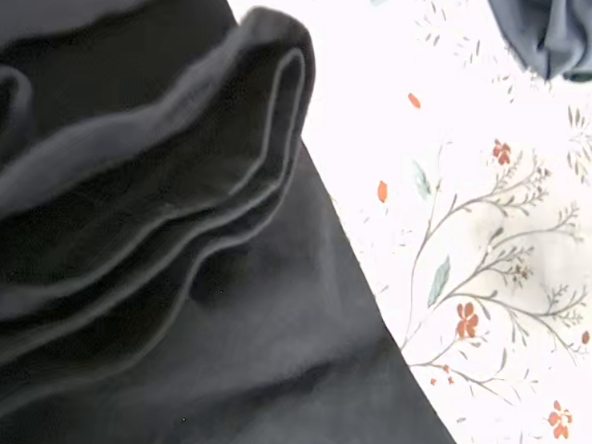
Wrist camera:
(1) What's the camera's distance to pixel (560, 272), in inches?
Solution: 12.1
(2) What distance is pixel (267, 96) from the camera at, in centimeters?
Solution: 16.2
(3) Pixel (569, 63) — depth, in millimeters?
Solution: 306
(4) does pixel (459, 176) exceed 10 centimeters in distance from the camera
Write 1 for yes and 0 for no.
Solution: 1
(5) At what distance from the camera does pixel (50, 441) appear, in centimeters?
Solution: 11.7
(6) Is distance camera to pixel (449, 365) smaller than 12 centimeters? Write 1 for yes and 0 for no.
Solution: 0
